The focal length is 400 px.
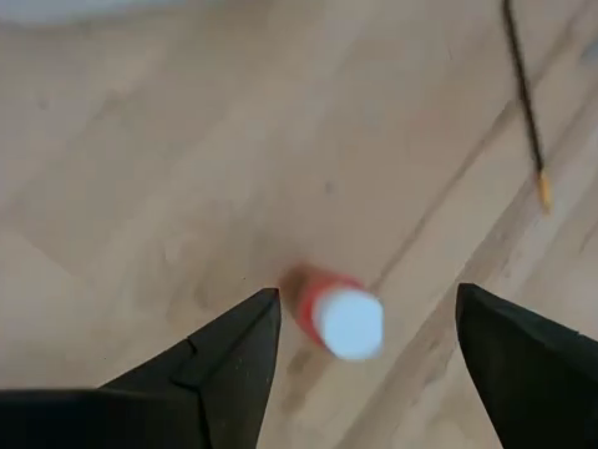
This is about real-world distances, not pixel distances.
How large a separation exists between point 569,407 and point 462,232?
233 mm

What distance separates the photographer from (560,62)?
11.67 inches

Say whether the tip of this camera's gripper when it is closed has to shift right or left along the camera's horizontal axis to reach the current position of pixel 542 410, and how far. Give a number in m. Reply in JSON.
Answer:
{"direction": "right", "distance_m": 0.024}

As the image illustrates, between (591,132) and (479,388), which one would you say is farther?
(591,132)

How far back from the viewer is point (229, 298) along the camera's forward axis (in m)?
0.249

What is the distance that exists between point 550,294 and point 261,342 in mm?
289

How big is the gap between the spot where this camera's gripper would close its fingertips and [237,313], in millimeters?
37

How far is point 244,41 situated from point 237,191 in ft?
0.304

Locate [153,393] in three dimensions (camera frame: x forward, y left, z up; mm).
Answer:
(56, 20, -23)

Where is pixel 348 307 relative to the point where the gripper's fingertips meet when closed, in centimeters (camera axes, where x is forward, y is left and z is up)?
(5.3, -0.2, -1.3)

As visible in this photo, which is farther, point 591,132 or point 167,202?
point 591,132

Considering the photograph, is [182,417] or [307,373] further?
[307,373]

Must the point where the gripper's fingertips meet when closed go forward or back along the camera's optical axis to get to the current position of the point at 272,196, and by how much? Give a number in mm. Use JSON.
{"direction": "forward", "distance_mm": 147}

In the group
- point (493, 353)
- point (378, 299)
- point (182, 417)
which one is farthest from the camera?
point (378, 299)

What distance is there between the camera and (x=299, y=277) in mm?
258

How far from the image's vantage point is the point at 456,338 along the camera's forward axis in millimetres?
278

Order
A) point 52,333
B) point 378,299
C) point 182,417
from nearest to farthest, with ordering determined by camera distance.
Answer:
point 182,417 < point 52,333 < point 378,299

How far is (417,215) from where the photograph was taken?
27.3 cm

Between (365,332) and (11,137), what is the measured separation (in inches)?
8.44

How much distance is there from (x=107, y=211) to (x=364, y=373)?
0.188 metres

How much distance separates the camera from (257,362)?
0.277 feet

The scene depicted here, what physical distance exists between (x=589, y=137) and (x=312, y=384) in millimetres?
283

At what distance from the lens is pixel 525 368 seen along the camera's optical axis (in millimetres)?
72

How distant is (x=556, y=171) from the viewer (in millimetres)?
295

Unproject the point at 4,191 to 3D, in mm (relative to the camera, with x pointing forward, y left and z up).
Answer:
(228, 158, 18)

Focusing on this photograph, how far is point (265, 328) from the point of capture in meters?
0.090

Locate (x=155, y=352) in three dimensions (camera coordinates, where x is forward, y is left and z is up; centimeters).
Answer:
(24.1, 8.4, -7.5)
